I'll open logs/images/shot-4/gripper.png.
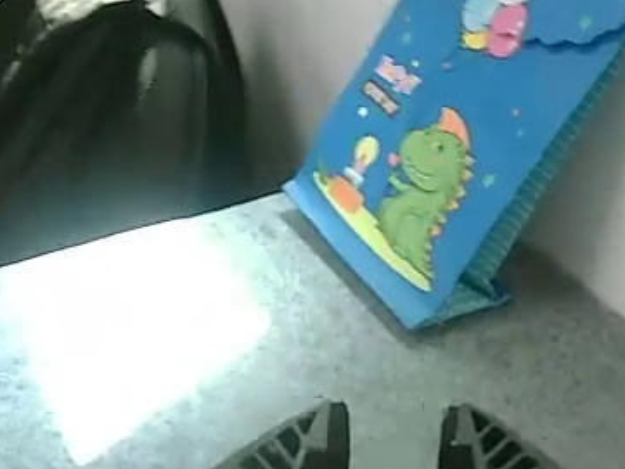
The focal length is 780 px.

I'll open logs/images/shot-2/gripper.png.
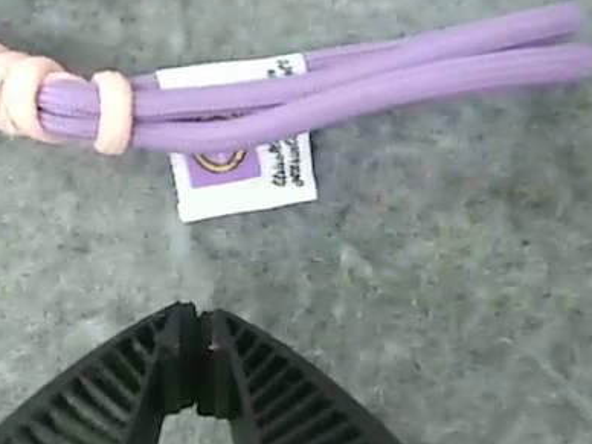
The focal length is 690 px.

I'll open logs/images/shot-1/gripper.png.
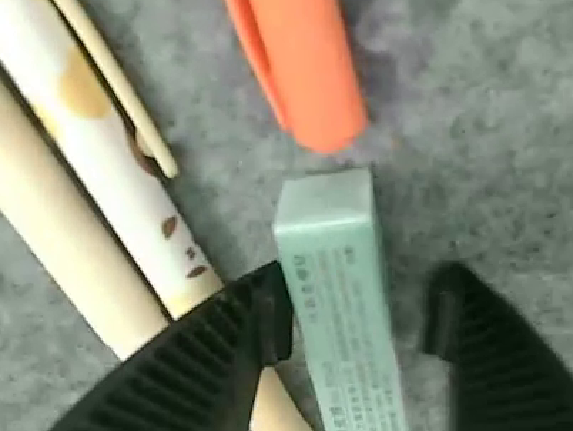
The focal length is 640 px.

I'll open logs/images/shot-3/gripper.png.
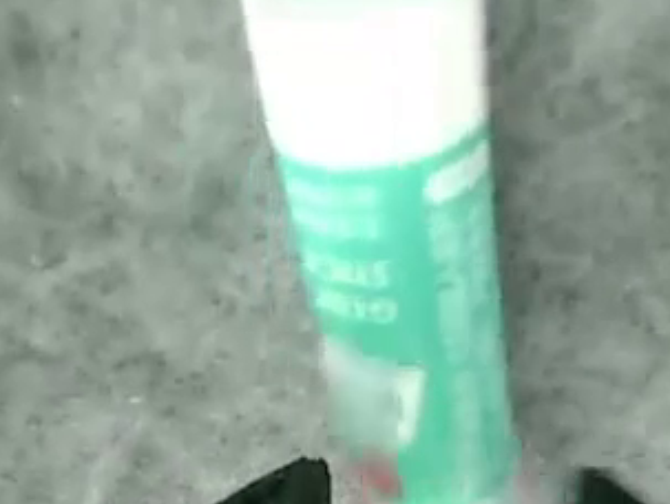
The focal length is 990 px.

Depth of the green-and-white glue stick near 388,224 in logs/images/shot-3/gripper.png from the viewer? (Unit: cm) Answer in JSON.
{"value_cm": 9}

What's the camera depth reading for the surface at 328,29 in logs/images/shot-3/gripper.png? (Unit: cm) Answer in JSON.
{"value_cm": 8}

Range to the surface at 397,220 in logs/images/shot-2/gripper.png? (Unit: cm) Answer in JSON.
{"value_cm": 14}

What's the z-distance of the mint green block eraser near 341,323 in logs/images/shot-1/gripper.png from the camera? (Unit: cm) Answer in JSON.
{"value_cm": 11}

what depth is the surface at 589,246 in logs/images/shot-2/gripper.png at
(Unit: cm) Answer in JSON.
{"value_cm": 14}

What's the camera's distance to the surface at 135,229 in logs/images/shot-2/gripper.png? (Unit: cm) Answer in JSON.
{"value_cm": 14}

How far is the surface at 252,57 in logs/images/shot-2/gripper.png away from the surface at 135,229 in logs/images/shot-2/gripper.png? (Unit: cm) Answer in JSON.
{"value_cm": 4}

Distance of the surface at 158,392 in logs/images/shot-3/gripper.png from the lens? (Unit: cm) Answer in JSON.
{"value_cm": 13}

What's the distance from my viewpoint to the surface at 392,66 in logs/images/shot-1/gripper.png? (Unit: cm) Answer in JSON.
{"value_cm": 10}

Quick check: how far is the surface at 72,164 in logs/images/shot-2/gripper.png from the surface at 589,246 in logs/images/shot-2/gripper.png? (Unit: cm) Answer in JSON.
{"value_cm": 11}

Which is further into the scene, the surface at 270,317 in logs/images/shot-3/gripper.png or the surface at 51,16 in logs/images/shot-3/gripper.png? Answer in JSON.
{"value": "surface at 270,317 in logs/images/shot-3/gripper.png"}

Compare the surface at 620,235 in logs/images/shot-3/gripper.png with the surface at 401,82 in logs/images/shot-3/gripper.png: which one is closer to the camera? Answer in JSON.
{"value": "surface at 401,82 in logs/images/shot-3/gripper.png"}

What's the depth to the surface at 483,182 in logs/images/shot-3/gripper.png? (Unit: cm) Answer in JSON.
{"value_cm": 10}

